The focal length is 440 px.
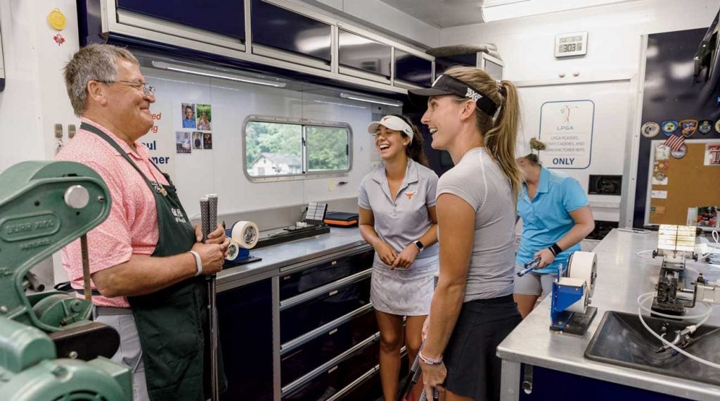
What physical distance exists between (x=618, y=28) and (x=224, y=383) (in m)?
4.98

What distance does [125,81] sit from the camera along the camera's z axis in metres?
1.65

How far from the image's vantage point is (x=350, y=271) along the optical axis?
10.7 feet

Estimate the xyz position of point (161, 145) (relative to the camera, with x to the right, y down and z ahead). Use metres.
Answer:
(-1.29, -0.36, 2.89)

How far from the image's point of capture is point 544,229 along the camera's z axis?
10.4ft

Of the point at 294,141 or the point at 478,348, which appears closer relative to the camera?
the point at 478,348

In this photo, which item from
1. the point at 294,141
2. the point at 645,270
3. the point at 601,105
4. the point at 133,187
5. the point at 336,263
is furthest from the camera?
the point at 601,105

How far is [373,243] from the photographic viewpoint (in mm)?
2865

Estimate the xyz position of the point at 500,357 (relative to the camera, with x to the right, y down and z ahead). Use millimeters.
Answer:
(490, 547, 1550)

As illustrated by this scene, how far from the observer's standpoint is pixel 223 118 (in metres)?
3.30

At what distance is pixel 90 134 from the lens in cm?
157

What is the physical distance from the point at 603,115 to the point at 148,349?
4.90m

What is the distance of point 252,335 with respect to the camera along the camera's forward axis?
2.53 m

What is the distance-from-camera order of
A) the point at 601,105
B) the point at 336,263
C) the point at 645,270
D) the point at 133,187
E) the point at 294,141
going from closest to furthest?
1. the point at 133,187
2. the point at 645,270
3. the point at 336,263
4. the point at 294,141
5. the point at 601,105

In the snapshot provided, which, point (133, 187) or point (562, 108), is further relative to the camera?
point (562, 108)

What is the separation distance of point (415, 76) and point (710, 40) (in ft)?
8.02

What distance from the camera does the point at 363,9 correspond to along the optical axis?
13.9 feet

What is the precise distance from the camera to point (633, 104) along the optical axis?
13.8 feet

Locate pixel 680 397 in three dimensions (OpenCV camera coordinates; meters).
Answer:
(0.94, 0.58, 1.31)

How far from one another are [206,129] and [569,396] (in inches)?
108

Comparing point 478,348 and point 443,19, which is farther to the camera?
point 443,19

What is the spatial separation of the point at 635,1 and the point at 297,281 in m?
4.44

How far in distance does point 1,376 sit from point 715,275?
123 inches
